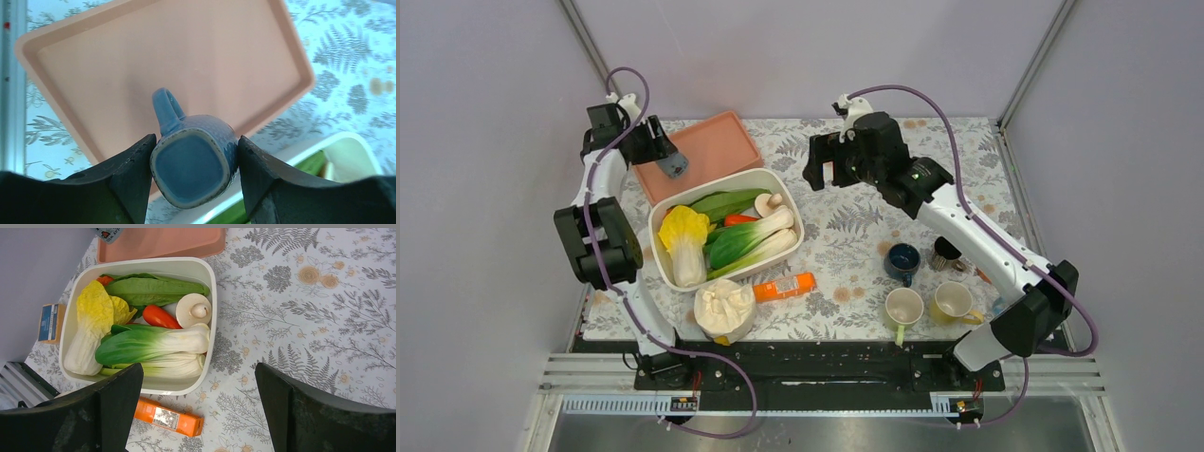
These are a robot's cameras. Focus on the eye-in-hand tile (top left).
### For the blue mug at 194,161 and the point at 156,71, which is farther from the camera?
The point at 156,71.

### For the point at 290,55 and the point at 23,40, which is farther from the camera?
The point at 290,55.

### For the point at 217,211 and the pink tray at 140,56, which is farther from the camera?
The pink tray at 140,56.

